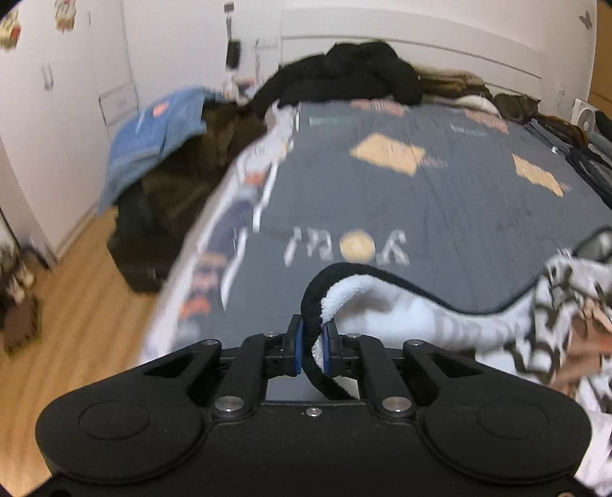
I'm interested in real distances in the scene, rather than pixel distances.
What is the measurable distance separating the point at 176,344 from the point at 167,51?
1945mm

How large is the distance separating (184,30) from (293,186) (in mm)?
1636

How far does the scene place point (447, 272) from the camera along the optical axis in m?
0.414

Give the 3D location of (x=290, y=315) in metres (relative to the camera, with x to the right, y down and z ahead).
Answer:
(-0.030, 0.088, 0.370)

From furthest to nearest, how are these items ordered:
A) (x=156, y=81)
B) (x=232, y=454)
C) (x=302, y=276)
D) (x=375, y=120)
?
(x=156, y=81) > (x=375, y=120) > (x=302, y=276) > (x=232, y=454)

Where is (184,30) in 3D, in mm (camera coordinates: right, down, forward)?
(-829, -1412, 1277)

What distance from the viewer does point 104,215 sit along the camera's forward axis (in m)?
1.385

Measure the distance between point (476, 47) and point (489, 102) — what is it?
40.3cm

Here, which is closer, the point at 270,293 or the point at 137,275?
the point at 270,293

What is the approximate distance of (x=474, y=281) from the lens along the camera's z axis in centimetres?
39.6

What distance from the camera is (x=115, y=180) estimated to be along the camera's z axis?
0.682 metres

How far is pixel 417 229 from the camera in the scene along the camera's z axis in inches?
19.28

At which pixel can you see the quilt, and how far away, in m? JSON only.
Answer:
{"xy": [440, 214], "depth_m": 0.524}

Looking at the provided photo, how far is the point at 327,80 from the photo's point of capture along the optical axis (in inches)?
44.11

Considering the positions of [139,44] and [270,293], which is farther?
[139,44]

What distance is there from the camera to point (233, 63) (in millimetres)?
1439

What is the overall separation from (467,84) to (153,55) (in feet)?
6.471

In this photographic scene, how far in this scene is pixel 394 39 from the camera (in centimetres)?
122.3
